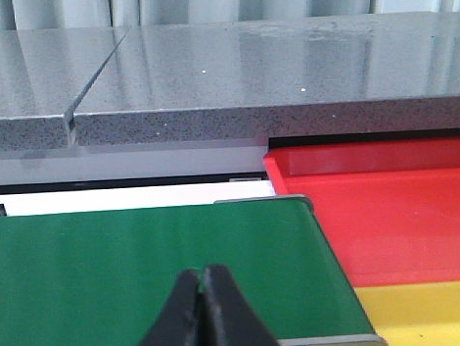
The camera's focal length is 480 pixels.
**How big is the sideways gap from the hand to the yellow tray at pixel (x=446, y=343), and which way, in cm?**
16.4 centimetres right

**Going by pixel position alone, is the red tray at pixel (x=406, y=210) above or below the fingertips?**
above

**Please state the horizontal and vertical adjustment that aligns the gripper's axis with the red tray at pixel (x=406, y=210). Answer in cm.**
20.6 centimetres right / 13.1 centimetres down

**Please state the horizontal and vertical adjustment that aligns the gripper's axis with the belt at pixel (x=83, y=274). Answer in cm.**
7.4 centimetres left / 9.4 centimetres down

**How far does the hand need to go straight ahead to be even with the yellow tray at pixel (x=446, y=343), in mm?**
162 millimetres

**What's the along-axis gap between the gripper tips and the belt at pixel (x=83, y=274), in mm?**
163 millimetres

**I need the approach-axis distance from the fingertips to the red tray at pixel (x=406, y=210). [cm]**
33.6 centimetres

